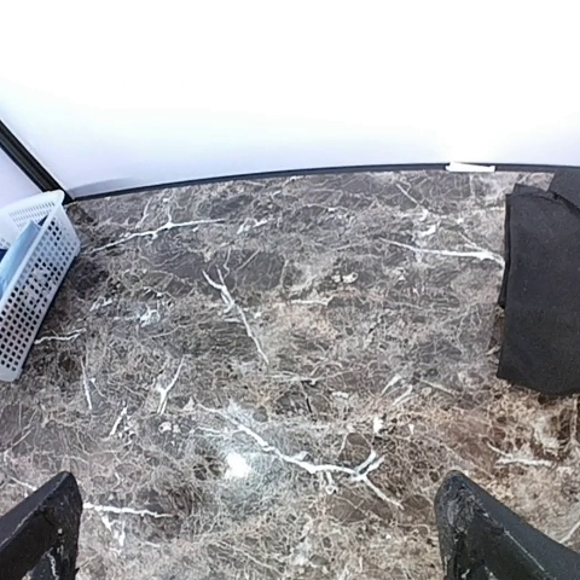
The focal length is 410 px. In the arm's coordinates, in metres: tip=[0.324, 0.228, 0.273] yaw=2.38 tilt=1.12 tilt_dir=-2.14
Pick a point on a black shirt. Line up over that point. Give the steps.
Black shirt: at (578, 284)
Spot straight below the gripper: (374, 533)
Offset right in the picture: about 0.200 m
Offset up in the picture: about 0.147 m
Picture right, in the arm's axes = (cos(yaw), sin(yaw)) = (cos(2.38), sin(2.38)) = (-0.724, 0.690)
Picture up, in the arm's axes = (-sin(yaw), cos(yaw)) = (-0.690, -0.724)
Move = offset right * picture right + offset up * picture up = 0.200 * (-0.724, 0.690) + 0.147 * (-0.690, -0.724) = (-0.246, 0.032) m
Target = tip + move = (0.324, 0.228) + (-0.246, 0.032) = (0.078, 0.260) m
Length of the move = sqrt((-0.246)^2 + 0.032^2) = 0.248 m
Lined up before the move (within 0.02 m)? 0.248 >= 0.02, so no
